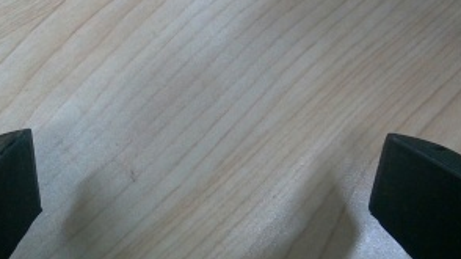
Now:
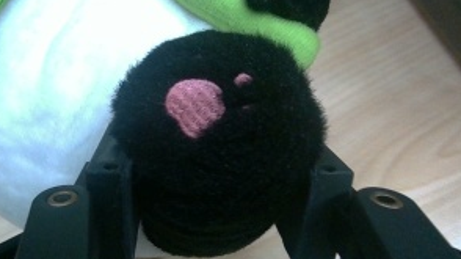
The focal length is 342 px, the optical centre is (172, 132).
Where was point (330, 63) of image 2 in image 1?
[270, 14]
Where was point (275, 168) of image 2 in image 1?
moved
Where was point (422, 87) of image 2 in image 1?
[420, 32]
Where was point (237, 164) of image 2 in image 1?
moved
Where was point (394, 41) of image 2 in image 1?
out of view
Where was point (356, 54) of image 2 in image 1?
out of view
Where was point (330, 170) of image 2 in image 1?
on the gripper
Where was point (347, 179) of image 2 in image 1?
on the gripper
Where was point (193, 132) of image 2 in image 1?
moved
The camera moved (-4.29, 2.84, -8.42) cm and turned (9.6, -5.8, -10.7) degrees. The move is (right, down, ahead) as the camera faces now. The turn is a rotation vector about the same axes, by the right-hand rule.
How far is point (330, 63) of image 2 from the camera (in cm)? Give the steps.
In image 1: (270, 14)
Lens distortion: small
With the camera's turn undone = (270, 14) rotated by (-9.6, 5.8, 10.7) degrees = (319, 95)
Disparity in y = 95 - 63 = 32 px
Pixels from centre = 95 - 132 = -37 px
Depth = (focal length × move down - pixels from centre × move ahead) / disparity = (342 × 2.84 - (-37) × (-8.42)) / 32 = (971.28 - 311.54) / 32 = 659.74 / 32 = 20.6 cm
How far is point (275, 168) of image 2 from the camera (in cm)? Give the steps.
In image 1: it moved, so can't triangulate
Depth by eye ≈ 7.2 cm
